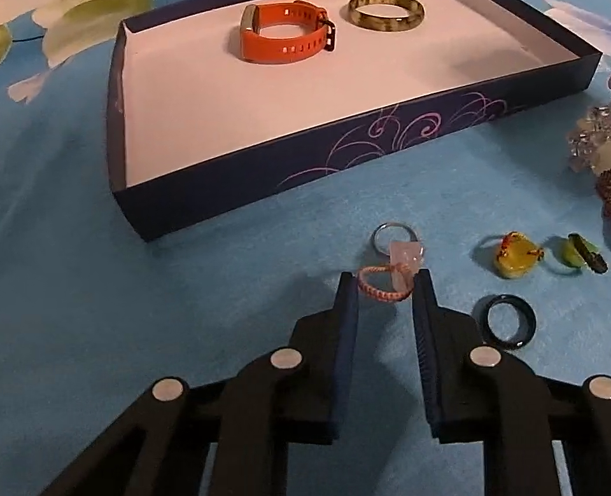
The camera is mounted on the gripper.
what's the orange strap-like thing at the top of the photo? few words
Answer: a wristband or fitness tracker
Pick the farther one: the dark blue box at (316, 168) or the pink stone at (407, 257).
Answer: the dark blue box
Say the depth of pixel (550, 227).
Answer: about 6.0 inches
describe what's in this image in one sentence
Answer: A black two-jaw gripper is at a small beaded ring with a pale pink piece on a cloth, with other rings and trinkets to the right and a shallow open box holding a band and a bangle behind.
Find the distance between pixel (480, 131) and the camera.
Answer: about 7.4 inches
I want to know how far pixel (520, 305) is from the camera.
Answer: about 5.2 inches
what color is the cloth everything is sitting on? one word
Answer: blue
